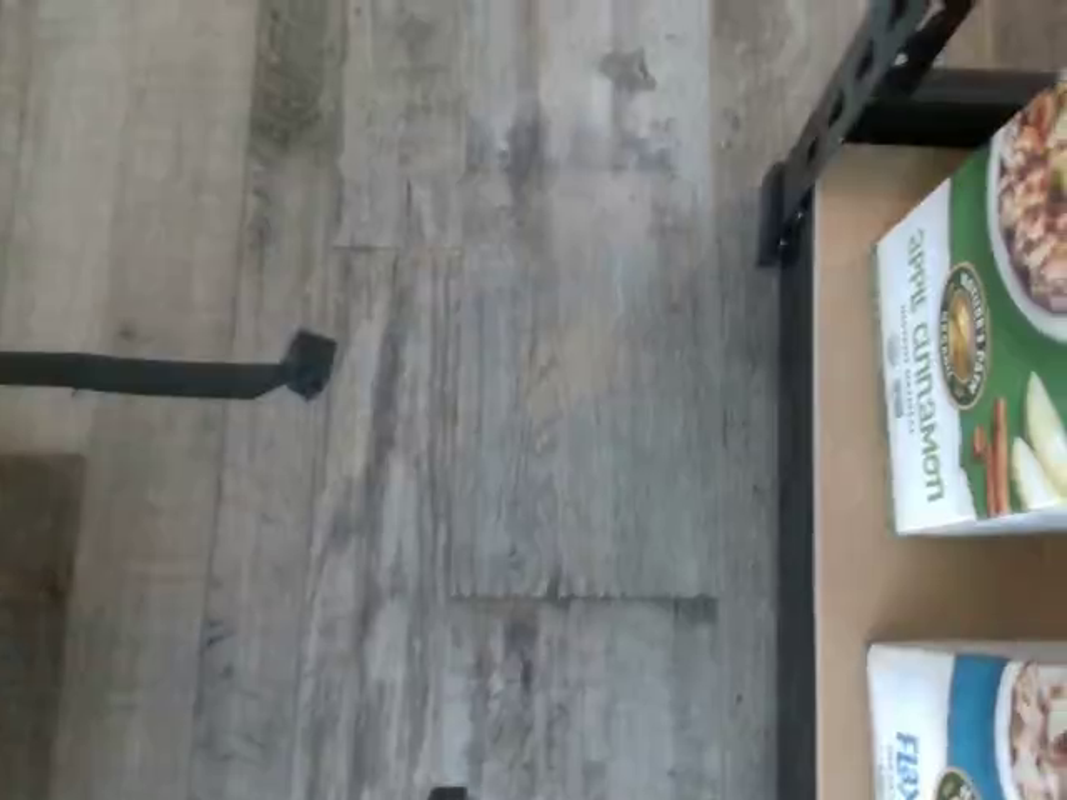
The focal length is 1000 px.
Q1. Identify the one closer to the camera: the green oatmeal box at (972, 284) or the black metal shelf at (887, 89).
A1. green oatmeal box

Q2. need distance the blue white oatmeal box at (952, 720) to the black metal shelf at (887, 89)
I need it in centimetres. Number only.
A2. 24.4

